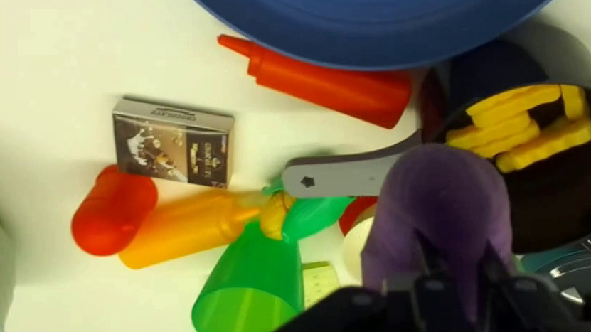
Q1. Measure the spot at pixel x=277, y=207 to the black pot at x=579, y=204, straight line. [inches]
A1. 7.5 in.

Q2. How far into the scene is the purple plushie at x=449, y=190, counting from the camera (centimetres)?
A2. 15.8 cm.

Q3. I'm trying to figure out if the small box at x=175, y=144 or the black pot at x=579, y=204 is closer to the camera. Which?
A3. The black pot.

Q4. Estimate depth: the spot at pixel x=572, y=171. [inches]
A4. 12.2 in.

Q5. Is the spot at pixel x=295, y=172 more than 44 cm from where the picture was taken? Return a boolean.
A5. False

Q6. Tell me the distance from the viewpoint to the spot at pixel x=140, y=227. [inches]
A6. 14.9 in.

